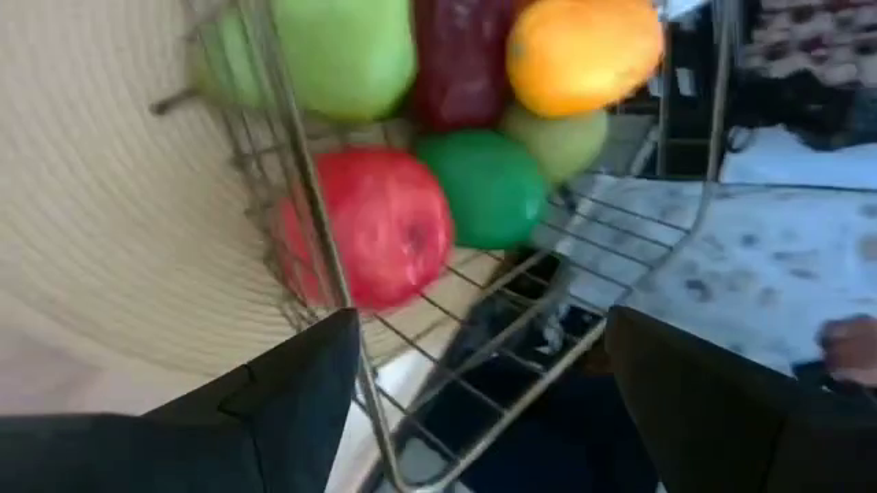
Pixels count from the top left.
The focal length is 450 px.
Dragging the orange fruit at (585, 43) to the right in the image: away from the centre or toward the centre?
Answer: away from the centre
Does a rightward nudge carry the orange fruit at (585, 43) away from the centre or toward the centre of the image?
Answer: away from the centre
